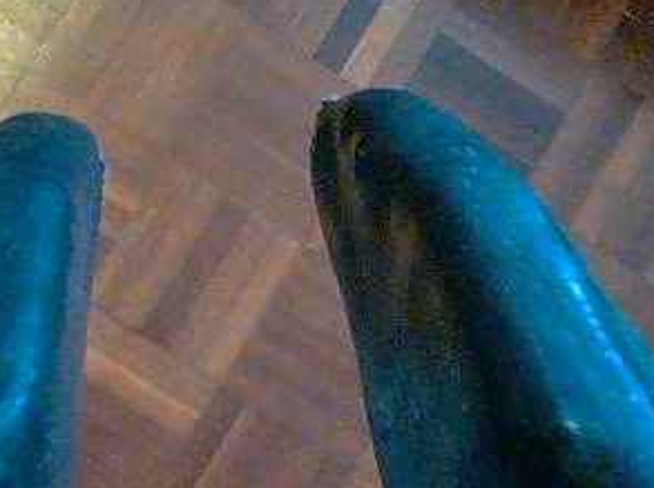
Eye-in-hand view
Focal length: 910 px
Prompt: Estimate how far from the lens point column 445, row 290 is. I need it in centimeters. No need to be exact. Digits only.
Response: 7

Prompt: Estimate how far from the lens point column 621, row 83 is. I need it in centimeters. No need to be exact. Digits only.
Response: 76

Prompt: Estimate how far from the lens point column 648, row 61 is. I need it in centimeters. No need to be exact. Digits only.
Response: 77

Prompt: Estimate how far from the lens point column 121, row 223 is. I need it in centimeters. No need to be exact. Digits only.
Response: 66

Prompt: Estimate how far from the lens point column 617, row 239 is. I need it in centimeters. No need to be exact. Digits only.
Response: 78

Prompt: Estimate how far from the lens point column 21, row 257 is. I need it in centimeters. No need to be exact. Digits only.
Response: 6

